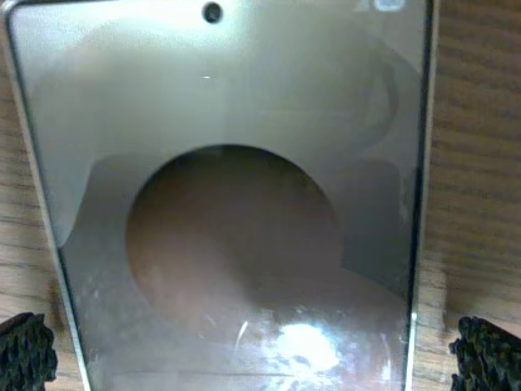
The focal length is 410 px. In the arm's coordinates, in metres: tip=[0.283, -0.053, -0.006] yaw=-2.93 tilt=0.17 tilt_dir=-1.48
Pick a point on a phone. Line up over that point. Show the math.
Phone: pixel (224, 96)
Spot straight below the gripper: (258, 340)
Offset right in the picture ≈ -0.006 m
Offset up in the picture ≈ 0.056 m
Picture right, in the arm's axes = (cos(yaw), sin(yaw)) = (cos(-2.93), sin(-2.93)) = (-0.978, -0.210)
Picture up, in the arm's axes = (-sin(yaw), cos(yaw)) = (0.210, -0.978)
Move = offset right × picture right + offset up × picture up = -0.006 × (-0.978, -0.210) + 0.056 × (0.210, -0.978) = (0.018, -0.054) m
Goal = tip + move = (0.283, -0.053) + (0.018, -0.054) = (0.301, -0.107) m
Distance to move = √(0.018² + (-0.054)²) = 0.057 m
Lined up before moving (within 0.02 m)? 0.057 ≥ 0.02, so no
